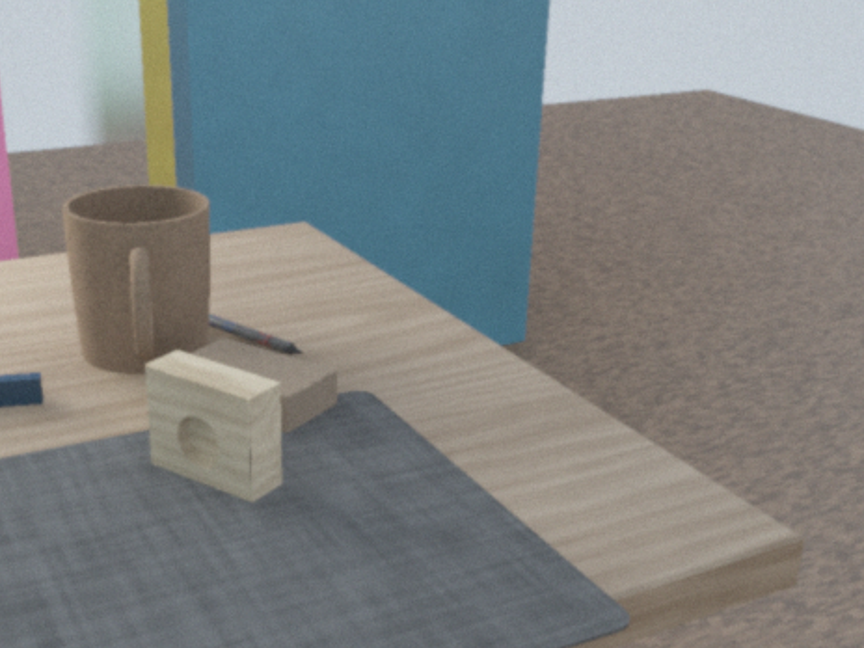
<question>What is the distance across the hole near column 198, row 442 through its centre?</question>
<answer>around 0.03 metres</answer>
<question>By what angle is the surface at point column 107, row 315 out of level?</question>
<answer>around 87°</answer>
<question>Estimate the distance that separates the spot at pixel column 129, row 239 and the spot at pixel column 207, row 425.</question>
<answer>around 0.14 metres</answer>
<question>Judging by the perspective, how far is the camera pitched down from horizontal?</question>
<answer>around 21°</answer>
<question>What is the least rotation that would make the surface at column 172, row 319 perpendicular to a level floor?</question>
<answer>around 3°</answer>
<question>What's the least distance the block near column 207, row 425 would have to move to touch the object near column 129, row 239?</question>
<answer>around 0.06 metres</answer>
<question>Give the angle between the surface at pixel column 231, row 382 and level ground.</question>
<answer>around 1°</answer>
